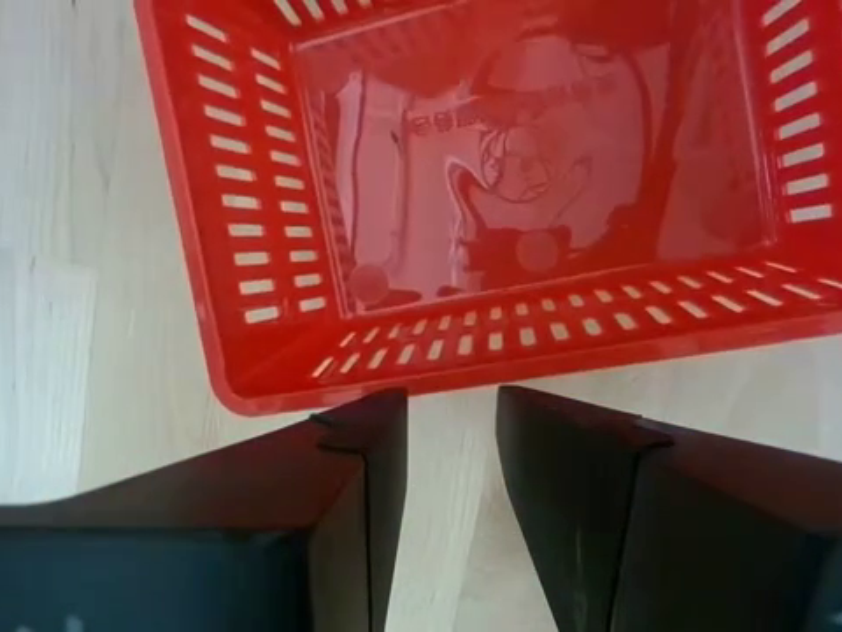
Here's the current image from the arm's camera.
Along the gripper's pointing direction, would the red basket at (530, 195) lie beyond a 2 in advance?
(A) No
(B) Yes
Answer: (B)
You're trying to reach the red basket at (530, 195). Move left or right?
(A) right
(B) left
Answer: (A)
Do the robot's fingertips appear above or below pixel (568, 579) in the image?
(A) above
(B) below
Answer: (A)
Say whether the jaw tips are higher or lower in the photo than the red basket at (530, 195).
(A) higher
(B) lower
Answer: (B)
